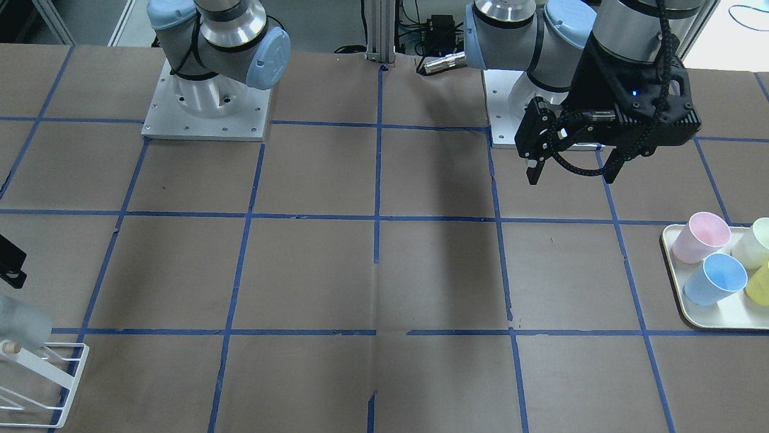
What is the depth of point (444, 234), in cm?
95.7
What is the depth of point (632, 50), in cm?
40.7
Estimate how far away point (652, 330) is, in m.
0.876
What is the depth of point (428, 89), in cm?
114.8
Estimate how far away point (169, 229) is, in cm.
93.8
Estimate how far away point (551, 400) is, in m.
0.807
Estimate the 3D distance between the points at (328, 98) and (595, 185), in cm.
62.3
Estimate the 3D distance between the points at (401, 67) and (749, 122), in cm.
82.9
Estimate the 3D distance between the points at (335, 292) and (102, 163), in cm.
56.7
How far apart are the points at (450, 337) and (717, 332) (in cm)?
47.6
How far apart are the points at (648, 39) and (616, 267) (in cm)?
61.0
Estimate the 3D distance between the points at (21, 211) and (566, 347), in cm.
104.5
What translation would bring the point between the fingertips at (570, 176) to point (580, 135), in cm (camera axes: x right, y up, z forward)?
-1.2, 2.9, -7.3
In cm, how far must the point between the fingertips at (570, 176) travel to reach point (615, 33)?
18.8
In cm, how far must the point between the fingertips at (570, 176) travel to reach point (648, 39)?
19.3
